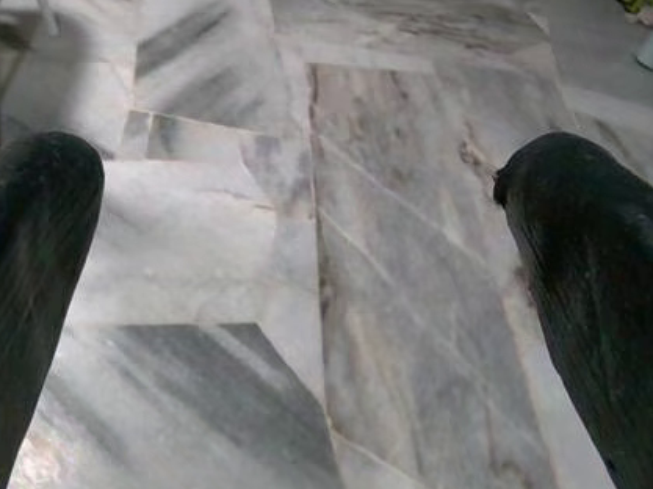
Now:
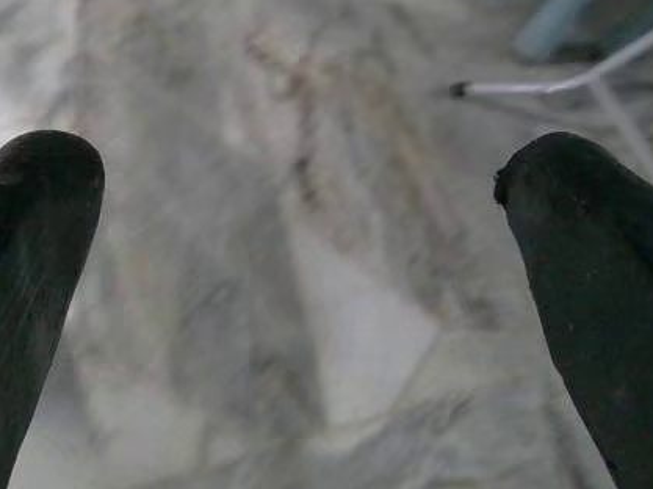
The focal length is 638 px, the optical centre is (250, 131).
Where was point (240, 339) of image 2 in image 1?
[476, 437]
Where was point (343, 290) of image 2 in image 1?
hidden
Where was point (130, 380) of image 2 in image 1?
[376, 460]
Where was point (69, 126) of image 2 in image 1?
[309, 212]
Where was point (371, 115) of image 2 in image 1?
hidden
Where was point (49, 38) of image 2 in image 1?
[287, 133]
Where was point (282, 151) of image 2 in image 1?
[502, 256]
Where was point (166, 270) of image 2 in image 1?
[403, 358]
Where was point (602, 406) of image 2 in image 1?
on the gripper
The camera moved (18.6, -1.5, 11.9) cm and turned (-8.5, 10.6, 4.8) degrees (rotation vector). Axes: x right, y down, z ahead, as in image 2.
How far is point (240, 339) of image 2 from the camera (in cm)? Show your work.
Same point in image 1: (476, 437)
Lens distortion: small
Without the rotation = (476, 437) rotated by (8.5, -10.6, -4.8) degrees = (360, 303)
Parallax in x = 360 - 240 = 120 px
Pixels from centre = 360 - 250 = 110 px
Depth = (focal length × move right - pixels from centre × move ahead) / parallax = (638 × 18.6 - 110 × 11.9) / 120 = (11866.8 - 1309) / 120 = 10557.8 / 120 = 88.0 cm
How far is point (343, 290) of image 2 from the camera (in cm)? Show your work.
Same point in image 1: hidden, so can't triangulate
Estimated depth ≈ 95.1 cm
